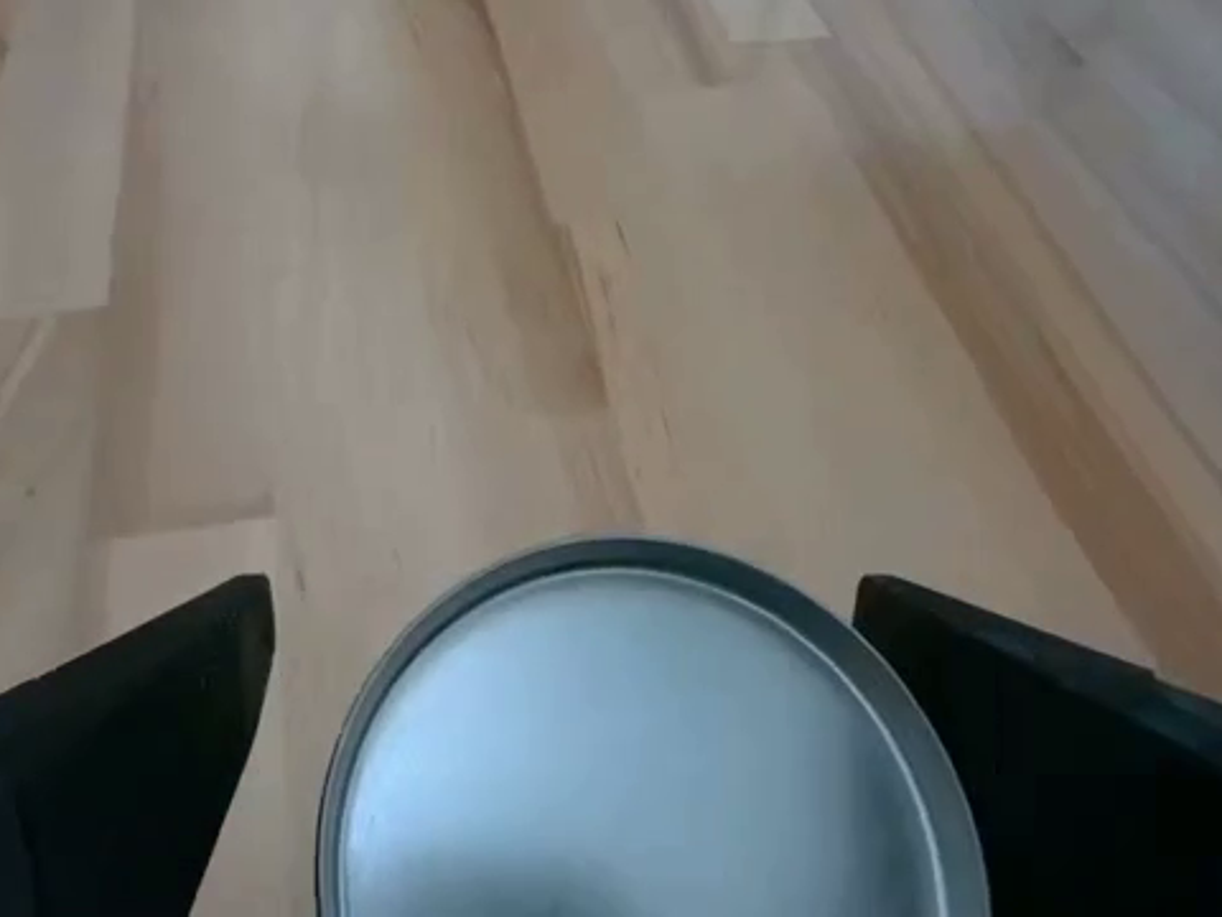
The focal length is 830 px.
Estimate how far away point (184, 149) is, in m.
0.282
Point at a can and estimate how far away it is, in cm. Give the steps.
Location: (637, 747)
Edge pixels: (344, 727), (927, 727)
Apparent size = 927 - 344 = 583 px
Actual size ≈ 6.4 cm
Distance from the camera = focal length * actual size / apparent size = 830 * 6.4 / 583 = 9.1 cm
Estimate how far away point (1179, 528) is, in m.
0.217
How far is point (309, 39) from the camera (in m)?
0.317
